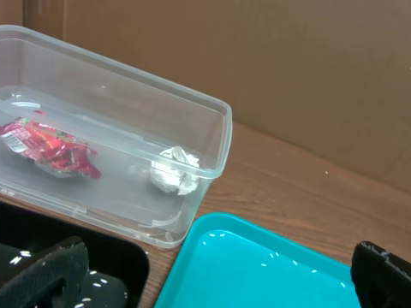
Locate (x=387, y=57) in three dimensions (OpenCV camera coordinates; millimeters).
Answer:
(343, -182, 501)

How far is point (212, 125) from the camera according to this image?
1.325 feet

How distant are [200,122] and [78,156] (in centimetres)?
19.1

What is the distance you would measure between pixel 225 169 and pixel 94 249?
257mm

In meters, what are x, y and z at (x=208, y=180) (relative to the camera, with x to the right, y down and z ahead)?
(0.003, 0.023, 0.244)

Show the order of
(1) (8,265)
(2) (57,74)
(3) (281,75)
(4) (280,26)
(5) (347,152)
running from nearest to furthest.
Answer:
(1) (8,265) < (2) (57,74) < (4) (280,26) < (3) (281,75) < (5) (347,152)

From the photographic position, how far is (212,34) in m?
0.56

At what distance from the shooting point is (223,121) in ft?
1.23

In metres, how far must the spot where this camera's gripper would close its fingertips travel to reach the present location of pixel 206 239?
0.23

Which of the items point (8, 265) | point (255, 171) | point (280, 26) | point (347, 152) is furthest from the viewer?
point (347, 152)

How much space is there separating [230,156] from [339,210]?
0.21 metres

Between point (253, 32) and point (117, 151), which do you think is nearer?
point (117, 151)

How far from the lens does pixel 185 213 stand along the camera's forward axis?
0.884 ft

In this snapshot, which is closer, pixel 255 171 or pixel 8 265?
pixel 8 265

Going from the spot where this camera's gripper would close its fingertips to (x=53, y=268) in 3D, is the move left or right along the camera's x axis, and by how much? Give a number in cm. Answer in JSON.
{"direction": "left", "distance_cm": 4.7}

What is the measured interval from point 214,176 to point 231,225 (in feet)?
0.38

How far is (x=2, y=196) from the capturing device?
287 mm

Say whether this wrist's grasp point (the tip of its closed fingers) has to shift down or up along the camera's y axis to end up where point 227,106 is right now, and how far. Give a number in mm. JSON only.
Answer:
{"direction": "up", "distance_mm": 100}

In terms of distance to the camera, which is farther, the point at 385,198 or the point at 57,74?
the point at 385,198

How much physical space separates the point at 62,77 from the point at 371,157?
614mm

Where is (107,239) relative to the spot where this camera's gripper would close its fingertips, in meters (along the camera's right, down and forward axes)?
(-0.085, 0.037, 0.137)

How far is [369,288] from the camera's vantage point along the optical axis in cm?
8.3

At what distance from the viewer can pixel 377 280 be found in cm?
7.8

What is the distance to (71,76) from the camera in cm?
40.1

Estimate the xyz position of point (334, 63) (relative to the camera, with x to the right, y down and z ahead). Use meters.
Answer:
(0.252, -0.177, 0.529)

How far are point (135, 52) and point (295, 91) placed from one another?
14.06 inches

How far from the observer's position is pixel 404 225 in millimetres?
490
